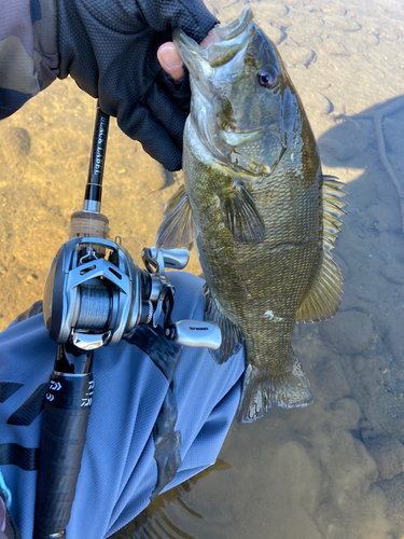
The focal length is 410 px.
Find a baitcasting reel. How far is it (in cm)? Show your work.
Location: (114, 295)
Edge pixels: (47, 282), (218, 328)
Span in pixels = √((218 - 47)² + (328 - 282)²) = 177 px
Physical span ≈ 10.5 cm
Depth = focal length · physical span / span in pixels = 410 · 10.5 / 177 = 24.3 cm
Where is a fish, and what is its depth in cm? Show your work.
Location: (256, 209)
Edge pixels: (234, 22), (282, 406)
Span in pixels = √((282 - 234)² + (406 - 22)²) = 387 px
Physical span ≈ 26.9 cm
Depth = focal length · physical span / span in pixels = 410 · 26.9 / 387 = 28.5 cm
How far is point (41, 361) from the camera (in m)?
0.295
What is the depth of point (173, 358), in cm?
32.9
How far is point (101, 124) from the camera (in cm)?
32.9
